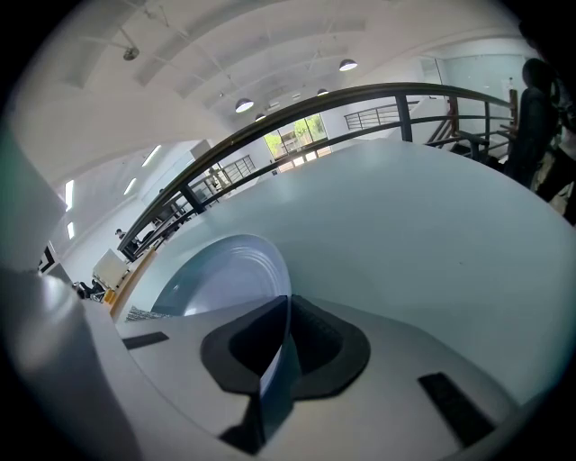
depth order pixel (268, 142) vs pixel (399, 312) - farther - pixel (268, 142)
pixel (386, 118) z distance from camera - 311.0 cm
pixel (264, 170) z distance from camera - 70.8 cm
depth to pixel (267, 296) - 14.0 cm
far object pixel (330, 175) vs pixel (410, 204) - pixel (330, 175)
